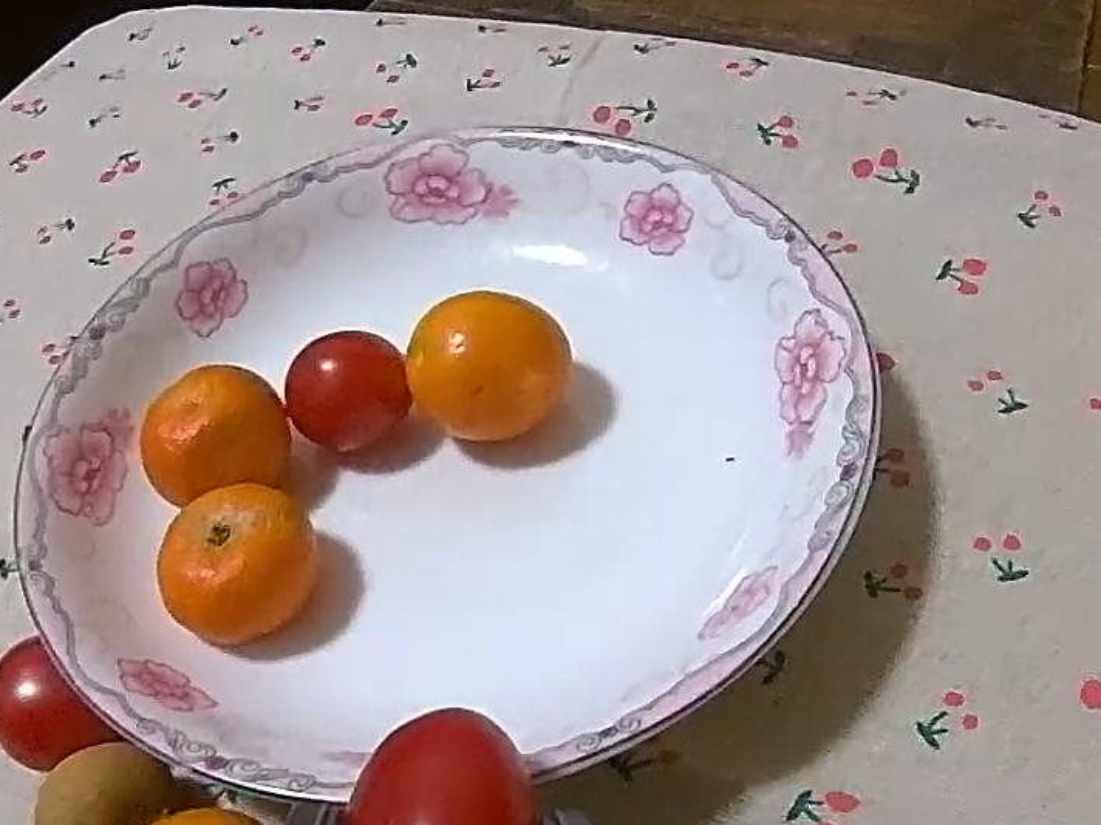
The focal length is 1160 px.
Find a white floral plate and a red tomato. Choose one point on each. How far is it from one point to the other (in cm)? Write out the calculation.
White floral plate: pixel (580, 577), depth ~ 23.8 cm
Red tomato: pixel (348, 396), depth ~ 25.4 cm
Difference in the image plane ~ 6.3 cm
Depth difference = 25.4 - 23.8 = 1.6 cm
Straight-line distance = sqrt(difference in the image plane**2 + depth difference**2) = sqrt(6.3**2 + 1.6**2) = 6.5 cm
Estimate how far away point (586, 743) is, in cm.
18.6
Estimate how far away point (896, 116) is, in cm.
29.7
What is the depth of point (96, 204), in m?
0.367
